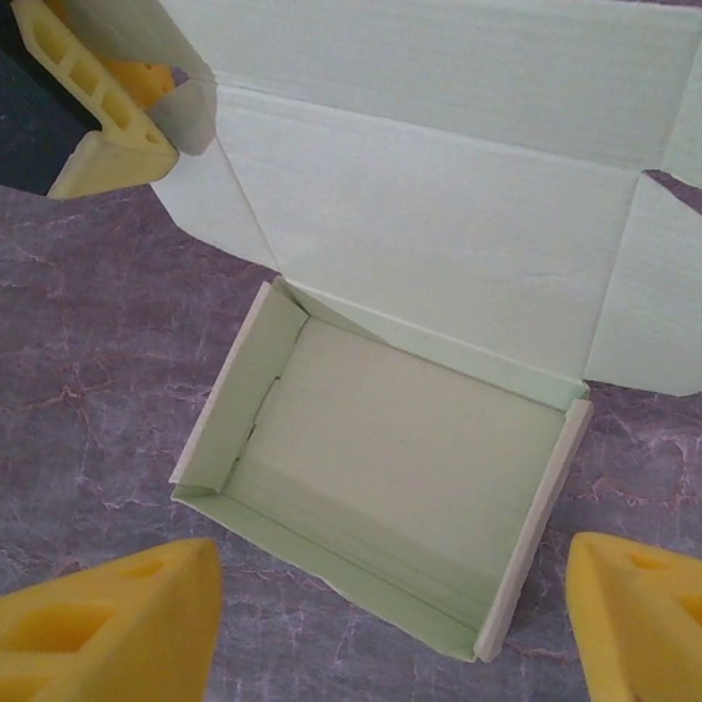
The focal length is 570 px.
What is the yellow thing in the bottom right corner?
A gripper finger

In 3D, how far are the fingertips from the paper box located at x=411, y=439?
roughly 17.2 cm

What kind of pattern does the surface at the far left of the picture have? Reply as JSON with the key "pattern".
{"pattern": "marble-like veins"}

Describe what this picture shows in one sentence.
An empty, pale box lies open on a dark, veined surface, with yellow gripper fingers at the edges of the view.

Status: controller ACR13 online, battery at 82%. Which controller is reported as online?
ACR13

